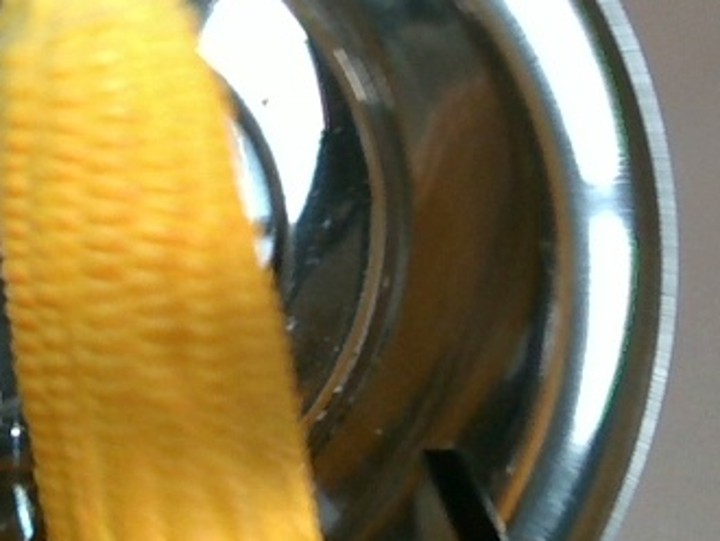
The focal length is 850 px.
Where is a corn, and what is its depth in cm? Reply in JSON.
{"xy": [151, 352], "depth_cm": 15.5}
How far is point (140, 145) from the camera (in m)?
0.16
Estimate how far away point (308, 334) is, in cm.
24.3
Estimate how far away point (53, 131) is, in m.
0.16
